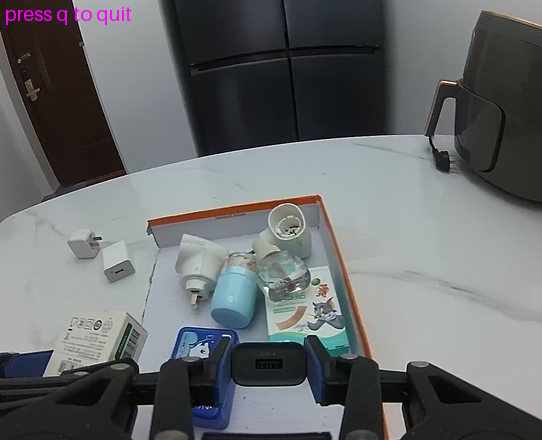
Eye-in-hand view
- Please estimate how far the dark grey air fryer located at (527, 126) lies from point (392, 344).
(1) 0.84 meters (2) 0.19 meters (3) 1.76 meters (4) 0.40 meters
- (4) 0.40 meters
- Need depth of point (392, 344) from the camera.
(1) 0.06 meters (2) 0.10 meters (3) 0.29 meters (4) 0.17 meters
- (3) 0.29 meters
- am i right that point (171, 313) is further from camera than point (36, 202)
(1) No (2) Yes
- (1) No
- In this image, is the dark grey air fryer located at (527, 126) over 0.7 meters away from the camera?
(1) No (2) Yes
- (1) No
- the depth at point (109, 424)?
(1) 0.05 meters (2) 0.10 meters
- (1) 0.05 meters
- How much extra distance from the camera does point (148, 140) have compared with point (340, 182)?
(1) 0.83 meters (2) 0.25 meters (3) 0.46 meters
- (1) 0.83 meters
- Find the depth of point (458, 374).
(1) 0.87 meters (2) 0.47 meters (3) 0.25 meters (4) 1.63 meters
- (3) 0.25 meters
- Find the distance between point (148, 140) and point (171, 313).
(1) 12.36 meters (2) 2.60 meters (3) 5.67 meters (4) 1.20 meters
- (4) 1.20 meters
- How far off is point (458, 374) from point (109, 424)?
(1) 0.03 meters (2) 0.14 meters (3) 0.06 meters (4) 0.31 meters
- (4) 0.31 meters
